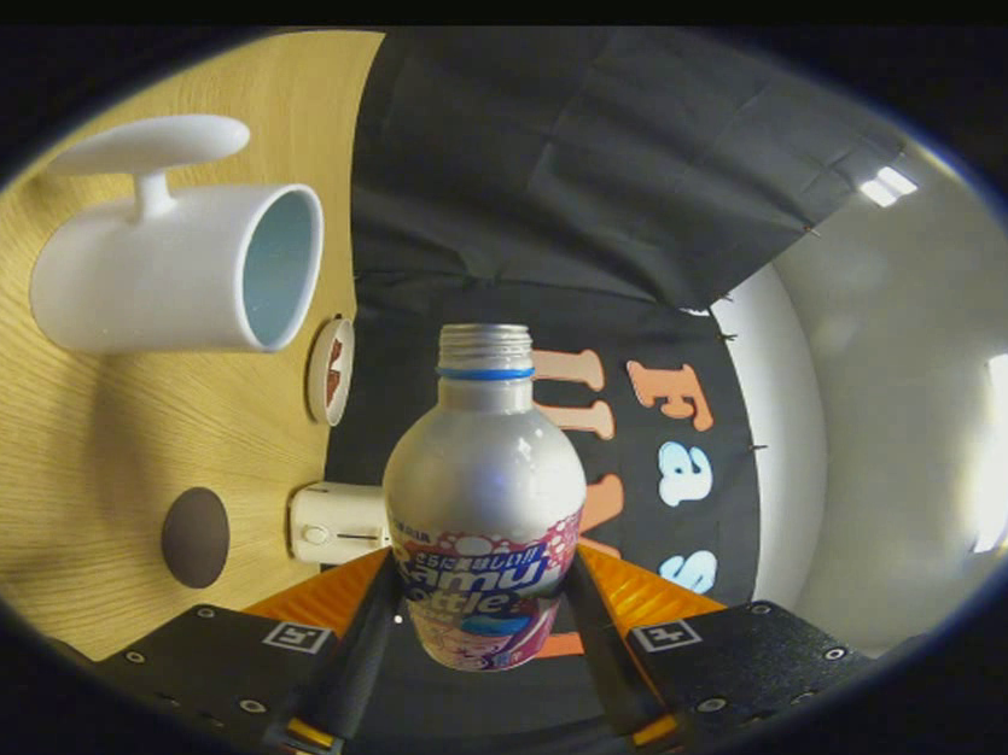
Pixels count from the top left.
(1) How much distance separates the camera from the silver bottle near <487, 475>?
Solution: 99 millimeters
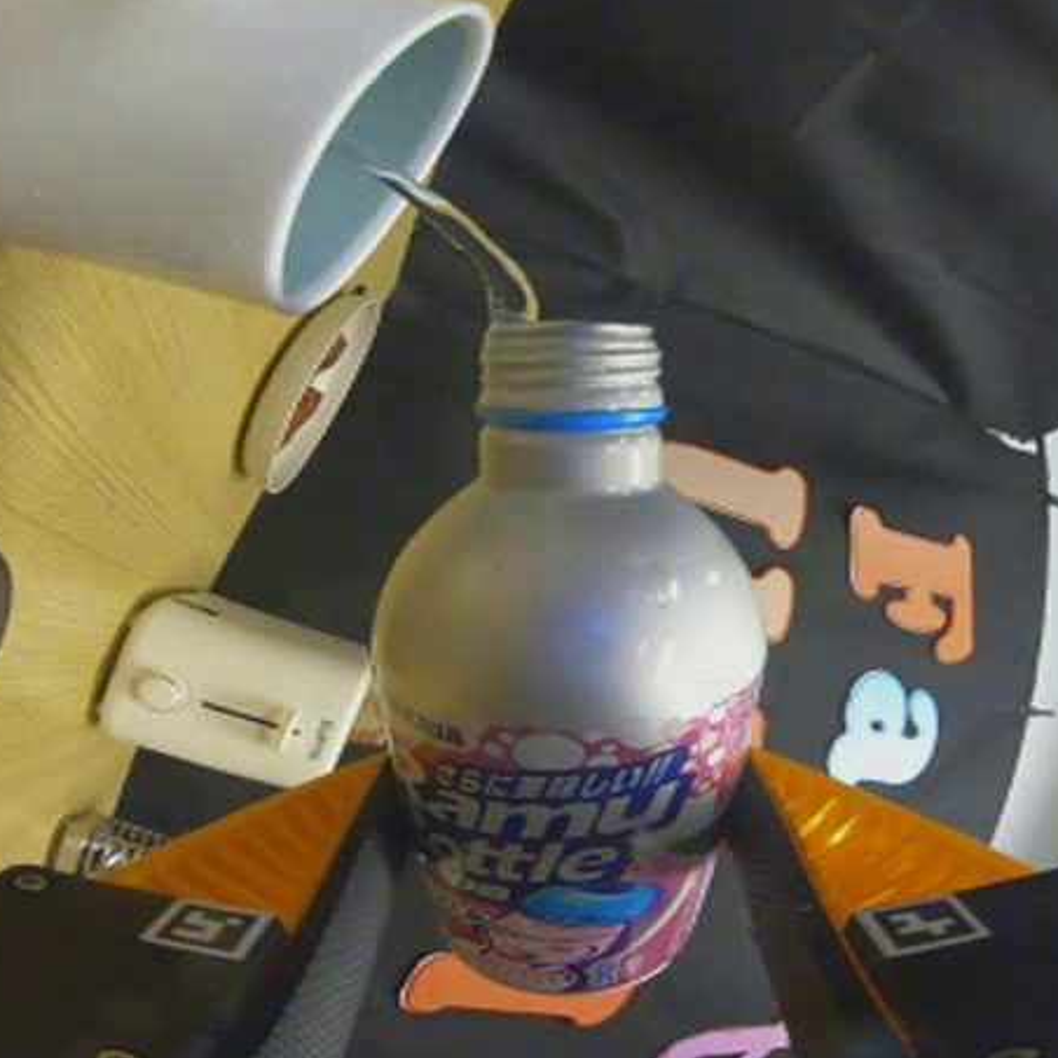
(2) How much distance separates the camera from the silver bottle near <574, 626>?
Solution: 99 millimeters
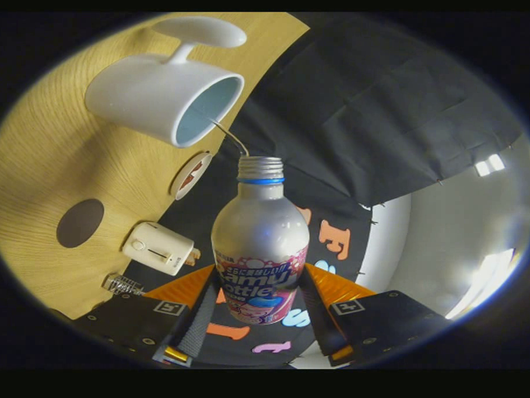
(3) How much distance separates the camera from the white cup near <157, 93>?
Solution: 76 millimeters
